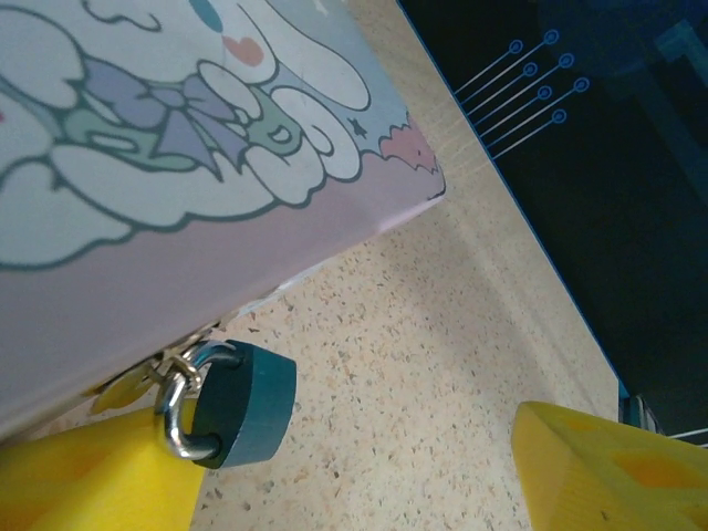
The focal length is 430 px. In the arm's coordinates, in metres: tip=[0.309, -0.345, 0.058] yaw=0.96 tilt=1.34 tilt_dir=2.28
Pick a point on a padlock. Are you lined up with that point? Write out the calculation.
Padlock: at (246, 401)
Going straight down, the gripper lands at: (236, 470)
Offset right in the image ~ -0.025 m (as if seen from straight overhead; perspective puts the point's pixel right of the landing spot)
Offset up in the image ~ -0.002 m
Image right, in the arm's axes = (cos(yaw), sin(yaw)) = (cos(0.96), sin(0.96)) = (0.574, 0.819)
Image up, in the arm's axes = (-sin(yaw), cos(yaw)) = (-0.819, 0.574)
Move = offset right * image right + offset up * image up = -0.025 * (0.574, 0.819) + (-0.002) * (-0.819, 0.574) = (-0.013, -0.022) m
Goal = tip + move = (0.309, -0.345) + (-0.013, -0.022) = (0.296, -0.367) m
Distance to move = sqrt((-0.013)**2 + (-0.022)**2) = 0.026 m
Lined up (within 0.02 m)? 0.026 >= 0.02, so no
